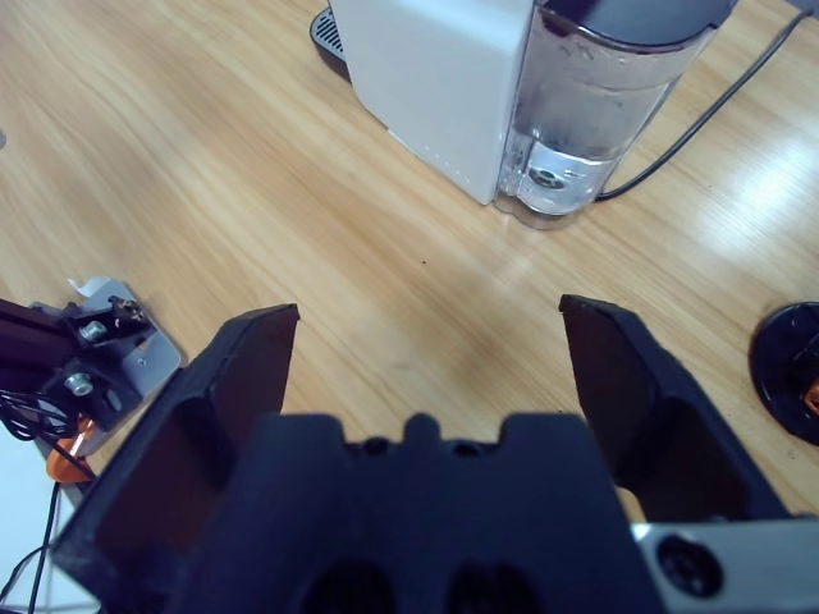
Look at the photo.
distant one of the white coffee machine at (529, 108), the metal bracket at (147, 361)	The metal bracket.
